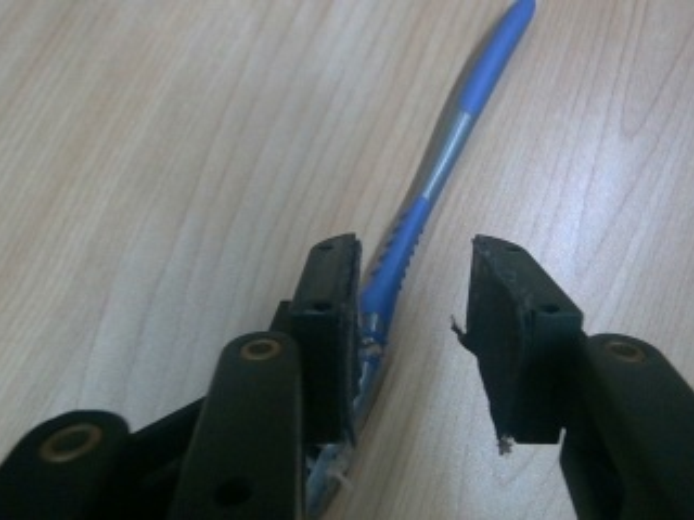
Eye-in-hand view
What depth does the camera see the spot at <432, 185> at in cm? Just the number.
14
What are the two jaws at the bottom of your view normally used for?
They are used for grasping and holding objects.
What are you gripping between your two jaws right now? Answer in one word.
Nothing
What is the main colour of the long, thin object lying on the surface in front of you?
Blue
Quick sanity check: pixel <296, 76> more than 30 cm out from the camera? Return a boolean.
false
